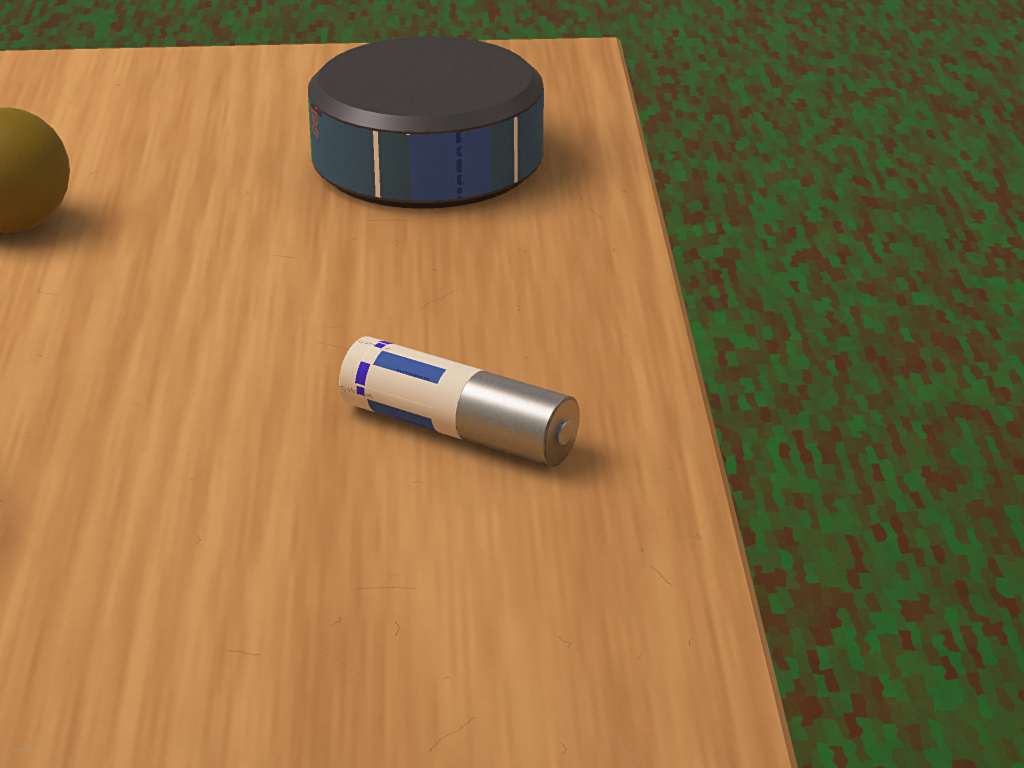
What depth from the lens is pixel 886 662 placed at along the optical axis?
2094mm

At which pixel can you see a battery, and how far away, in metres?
(460, 401), 0.625 metres

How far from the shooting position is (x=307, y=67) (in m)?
0.891

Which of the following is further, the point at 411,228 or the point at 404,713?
the point at 411,228

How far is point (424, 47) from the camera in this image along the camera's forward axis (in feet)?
2.669

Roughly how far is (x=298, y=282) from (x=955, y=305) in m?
2.095

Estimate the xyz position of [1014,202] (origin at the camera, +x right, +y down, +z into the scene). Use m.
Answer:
(0.683, -0.247, 2.983)

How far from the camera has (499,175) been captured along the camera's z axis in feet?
2.538

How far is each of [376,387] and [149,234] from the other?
15.6 cm

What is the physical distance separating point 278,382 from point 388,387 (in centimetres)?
4.8

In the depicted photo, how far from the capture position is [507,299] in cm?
71.4

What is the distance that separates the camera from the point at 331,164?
2.554 ft

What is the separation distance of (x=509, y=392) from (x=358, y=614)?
8.9cm

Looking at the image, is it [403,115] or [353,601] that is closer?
[353,601]

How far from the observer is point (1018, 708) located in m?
2.032

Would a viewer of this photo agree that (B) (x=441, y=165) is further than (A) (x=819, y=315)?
No

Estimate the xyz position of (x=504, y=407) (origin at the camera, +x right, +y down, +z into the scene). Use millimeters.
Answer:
(-2, 7, 619)

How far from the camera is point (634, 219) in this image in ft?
2.513
